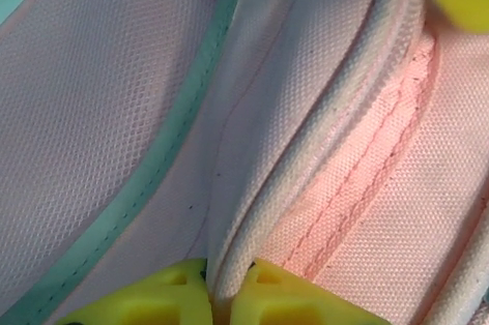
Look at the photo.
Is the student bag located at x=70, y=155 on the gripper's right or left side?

Left

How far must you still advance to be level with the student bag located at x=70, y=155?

About 3.5 centimeters

